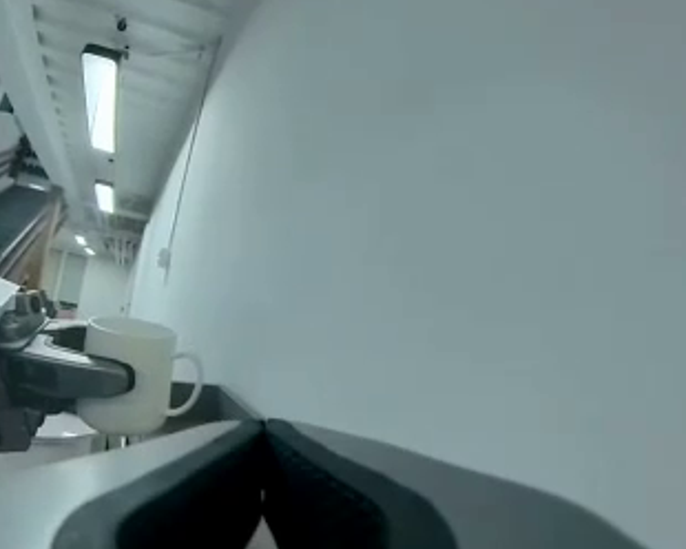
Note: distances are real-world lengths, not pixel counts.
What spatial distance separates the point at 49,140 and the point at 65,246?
2.474m

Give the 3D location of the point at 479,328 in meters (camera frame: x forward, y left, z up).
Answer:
(0.201, -0.082, -0.032)

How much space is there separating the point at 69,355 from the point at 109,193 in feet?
12.869

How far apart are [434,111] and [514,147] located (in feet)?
0.282

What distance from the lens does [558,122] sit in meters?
0.174

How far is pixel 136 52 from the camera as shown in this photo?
1527 millimetres

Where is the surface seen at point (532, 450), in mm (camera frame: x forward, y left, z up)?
(158, -100, -89)

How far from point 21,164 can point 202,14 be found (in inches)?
188.98

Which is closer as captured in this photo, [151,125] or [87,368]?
[87,368]

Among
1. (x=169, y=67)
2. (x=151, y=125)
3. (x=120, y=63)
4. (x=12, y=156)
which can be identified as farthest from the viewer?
(x=12, y=156)

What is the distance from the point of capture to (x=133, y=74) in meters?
1.720

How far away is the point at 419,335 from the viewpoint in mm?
239

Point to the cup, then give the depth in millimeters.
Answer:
(153,381), 240 millimeters

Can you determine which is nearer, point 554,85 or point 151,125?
point 554,85

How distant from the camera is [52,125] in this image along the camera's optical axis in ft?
6.477

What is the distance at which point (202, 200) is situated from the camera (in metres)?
0.964

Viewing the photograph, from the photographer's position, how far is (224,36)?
138.0 cm

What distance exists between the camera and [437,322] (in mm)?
228
